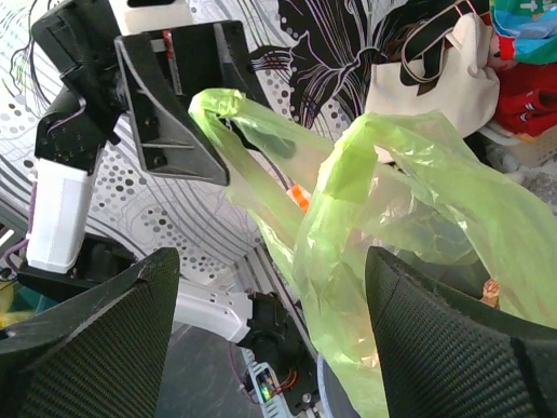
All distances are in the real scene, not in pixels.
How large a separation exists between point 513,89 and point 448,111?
10.2 cm

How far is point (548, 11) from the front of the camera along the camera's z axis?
2.201ft

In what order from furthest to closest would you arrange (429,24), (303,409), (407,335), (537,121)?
(429,24) → (303,409) → (537,121) → (407,335)

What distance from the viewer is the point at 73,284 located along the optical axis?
484 millimetres

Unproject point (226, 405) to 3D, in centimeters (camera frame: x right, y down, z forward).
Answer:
(-9.7, 36.5, 78.0)

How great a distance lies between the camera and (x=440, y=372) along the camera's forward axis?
0.270 ft

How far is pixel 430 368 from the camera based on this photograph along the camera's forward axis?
0.09m

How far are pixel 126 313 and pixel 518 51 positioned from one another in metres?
0.76

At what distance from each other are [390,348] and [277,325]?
1.847ft

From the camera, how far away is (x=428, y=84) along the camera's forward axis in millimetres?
791

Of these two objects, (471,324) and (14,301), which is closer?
(471,324)

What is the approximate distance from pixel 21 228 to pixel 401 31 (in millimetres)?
851

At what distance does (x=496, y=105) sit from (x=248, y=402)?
2.177 ft

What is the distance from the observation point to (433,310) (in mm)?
88

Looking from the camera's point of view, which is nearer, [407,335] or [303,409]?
[407,335]

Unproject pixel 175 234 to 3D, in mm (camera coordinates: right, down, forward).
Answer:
(-232, 58, 941)

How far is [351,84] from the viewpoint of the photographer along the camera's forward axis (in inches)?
35.63

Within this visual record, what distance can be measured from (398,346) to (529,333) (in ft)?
0.14

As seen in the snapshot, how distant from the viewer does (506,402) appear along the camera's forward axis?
0.06 m

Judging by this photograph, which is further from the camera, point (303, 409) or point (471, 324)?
point (303, 409)

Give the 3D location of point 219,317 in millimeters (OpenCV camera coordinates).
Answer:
(-83, 151, 589)

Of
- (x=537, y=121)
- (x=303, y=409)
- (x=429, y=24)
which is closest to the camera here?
(x=537, y=121)

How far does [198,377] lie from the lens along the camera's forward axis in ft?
2.77
